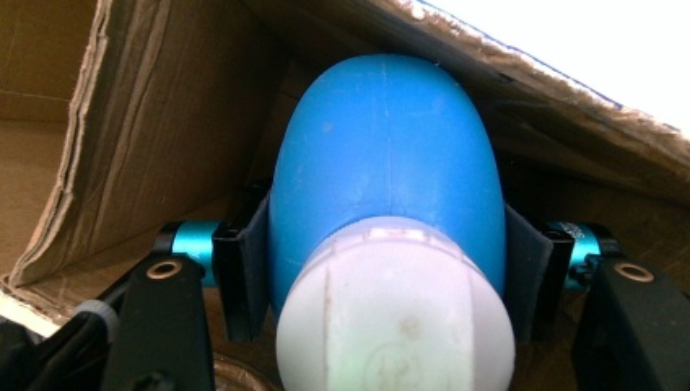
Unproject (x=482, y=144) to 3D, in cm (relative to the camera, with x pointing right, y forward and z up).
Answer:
(3.4, 8.6, 1.2)

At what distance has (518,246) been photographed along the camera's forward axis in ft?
0.28

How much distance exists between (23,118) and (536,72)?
239mm

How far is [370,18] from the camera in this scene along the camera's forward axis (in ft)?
0.33

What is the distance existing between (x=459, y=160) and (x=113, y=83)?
0.09m

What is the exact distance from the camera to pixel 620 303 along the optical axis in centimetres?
6.1

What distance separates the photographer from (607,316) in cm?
6.3

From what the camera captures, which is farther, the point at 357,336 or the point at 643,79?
the point at 643,79

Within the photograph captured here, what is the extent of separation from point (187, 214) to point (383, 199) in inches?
5.26

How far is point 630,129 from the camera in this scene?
8.3cm

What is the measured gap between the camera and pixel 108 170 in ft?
0.34

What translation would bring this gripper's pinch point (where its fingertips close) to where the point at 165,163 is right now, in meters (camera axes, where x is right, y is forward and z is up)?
(-0.079, 0.023, 0.019)

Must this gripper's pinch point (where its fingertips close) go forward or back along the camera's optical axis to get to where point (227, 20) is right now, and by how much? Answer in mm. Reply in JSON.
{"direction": "forward", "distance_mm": 22}

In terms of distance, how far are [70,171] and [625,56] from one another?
0.28 metres

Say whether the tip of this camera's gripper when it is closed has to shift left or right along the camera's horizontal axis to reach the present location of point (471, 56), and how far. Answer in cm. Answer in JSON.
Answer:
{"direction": "right", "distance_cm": 2.1}

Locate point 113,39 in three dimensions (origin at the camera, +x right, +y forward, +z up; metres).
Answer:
(-0.055, 0.084, 0.037)

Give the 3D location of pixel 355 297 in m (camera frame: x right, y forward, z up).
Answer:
(0.002, 0.055, -0.016)

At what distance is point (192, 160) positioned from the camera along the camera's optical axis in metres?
0.16

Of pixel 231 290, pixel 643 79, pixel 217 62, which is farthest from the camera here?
pixel 643 79

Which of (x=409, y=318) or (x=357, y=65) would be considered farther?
(x=357, y=65)

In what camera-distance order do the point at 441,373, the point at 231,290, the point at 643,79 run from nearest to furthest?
the point at 441,373
the point at 231,290
the point at 643,79

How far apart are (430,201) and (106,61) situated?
84mm

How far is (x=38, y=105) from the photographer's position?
19.0 centimetres

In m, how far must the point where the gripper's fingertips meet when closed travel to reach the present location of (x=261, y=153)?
0.15

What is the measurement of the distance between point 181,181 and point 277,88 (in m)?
0.10

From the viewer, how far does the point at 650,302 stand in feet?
0.20

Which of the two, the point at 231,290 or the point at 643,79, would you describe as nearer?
the point at 231,290
